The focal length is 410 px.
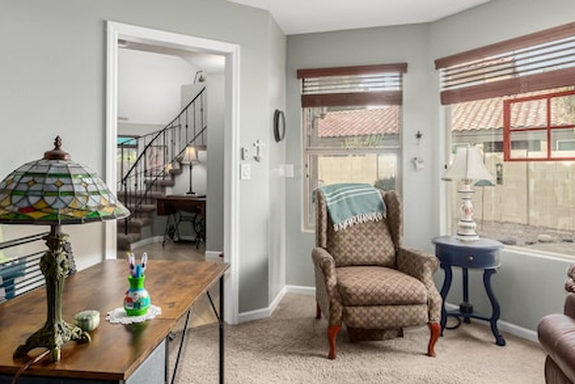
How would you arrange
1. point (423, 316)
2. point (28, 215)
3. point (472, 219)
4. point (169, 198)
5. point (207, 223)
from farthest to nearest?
point (169, 198) > point (207, 223) > point (472, 219) > point (423, 316) > point (28, 215)

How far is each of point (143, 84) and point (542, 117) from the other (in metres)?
6.39

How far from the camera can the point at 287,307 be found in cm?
376

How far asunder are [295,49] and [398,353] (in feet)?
9.42

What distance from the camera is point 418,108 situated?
3843 mm

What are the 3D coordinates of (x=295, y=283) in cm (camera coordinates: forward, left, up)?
(418, -7, -91)

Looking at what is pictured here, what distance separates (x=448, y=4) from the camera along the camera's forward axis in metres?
3.34

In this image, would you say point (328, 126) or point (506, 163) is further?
point (328, 126)

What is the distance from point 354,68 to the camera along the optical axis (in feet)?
12.8

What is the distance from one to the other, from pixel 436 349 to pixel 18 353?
2.68 meters

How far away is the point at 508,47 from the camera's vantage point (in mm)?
3201

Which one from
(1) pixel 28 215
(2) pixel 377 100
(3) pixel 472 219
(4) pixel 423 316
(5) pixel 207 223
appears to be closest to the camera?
(1) pixel 28 215

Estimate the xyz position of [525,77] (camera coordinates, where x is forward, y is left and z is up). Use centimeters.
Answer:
(316, -182, 88)

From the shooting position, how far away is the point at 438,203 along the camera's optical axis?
3.79 meters

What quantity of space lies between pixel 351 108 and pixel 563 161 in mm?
1798

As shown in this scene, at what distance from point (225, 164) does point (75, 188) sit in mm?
2340

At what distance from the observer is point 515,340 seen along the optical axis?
315 cm

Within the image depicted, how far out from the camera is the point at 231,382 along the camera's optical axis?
2.46 meters

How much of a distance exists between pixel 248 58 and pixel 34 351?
2784mm

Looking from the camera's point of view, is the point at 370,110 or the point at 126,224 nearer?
the point at 370,110

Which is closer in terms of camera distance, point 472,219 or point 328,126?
point 472,219

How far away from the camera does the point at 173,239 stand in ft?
22.4

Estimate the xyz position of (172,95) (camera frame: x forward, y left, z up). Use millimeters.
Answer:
(7714, 2247, 1892)
